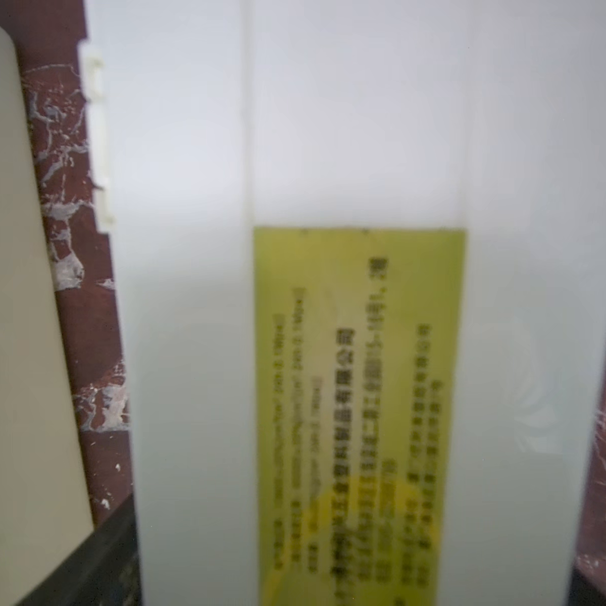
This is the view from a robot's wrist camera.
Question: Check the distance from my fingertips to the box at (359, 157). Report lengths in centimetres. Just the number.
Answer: 8

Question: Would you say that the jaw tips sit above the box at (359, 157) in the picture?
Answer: no

